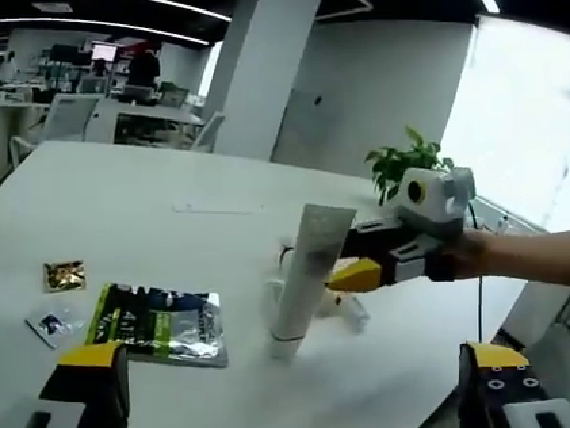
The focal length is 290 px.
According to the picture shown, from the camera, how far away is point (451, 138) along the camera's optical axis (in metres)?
2.327

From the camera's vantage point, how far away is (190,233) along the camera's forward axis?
52.2 cm

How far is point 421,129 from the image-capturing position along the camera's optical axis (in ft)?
8.357

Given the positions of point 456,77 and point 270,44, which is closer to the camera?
point 456,77

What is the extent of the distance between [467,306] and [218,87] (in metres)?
3.191

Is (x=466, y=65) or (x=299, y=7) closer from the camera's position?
(x=466, y=65)

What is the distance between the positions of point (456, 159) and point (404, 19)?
1856 millimetres

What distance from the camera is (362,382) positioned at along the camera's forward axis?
0.966 ft

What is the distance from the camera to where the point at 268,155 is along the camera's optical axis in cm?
336.8

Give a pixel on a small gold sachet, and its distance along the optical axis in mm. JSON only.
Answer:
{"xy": [64, 276], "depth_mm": 297}

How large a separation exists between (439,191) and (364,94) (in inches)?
128.76

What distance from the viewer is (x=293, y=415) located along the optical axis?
234 mm

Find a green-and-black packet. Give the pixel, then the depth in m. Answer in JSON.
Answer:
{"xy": [160, 324], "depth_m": 0.294}

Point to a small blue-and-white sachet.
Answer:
(54,327)

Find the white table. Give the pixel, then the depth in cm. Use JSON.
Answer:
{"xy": [127, 218], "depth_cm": 49.9}

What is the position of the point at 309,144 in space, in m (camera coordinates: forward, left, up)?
(3.832, -0.329, 0.953)

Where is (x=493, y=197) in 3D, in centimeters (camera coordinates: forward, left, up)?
(200.5, -180.2, 15.5)

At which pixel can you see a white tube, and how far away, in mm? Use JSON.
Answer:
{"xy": [301, 275], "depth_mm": 268}

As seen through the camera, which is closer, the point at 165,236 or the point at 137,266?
the point at 137,266

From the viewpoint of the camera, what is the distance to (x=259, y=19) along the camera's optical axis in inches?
102.03

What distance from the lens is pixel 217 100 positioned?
117.50 inches

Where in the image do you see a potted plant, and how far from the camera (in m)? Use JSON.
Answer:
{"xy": [408, 156], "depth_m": 1.036}

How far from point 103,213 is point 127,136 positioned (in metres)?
3.463
